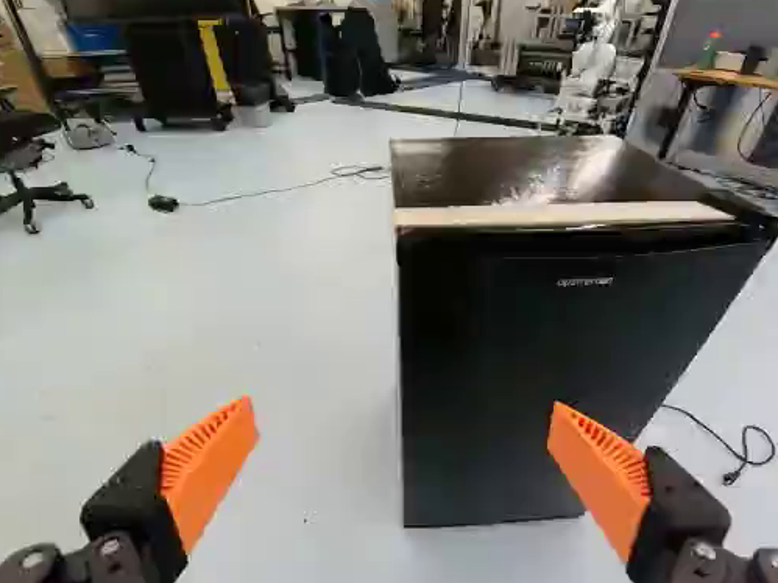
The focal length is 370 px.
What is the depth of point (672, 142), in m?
2.737
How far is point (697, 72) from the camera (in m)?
2.317
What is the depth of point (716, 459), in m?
1.075
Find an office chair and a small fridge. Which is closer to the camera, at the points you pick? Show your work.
Office chair: pixel (25, 189), depth ≈ 213.9 cm
Small fridge: pixel (554, 353), depth ≈ 54.2 cm
Depths: 54.2 < 213.9
Closer: small fridge
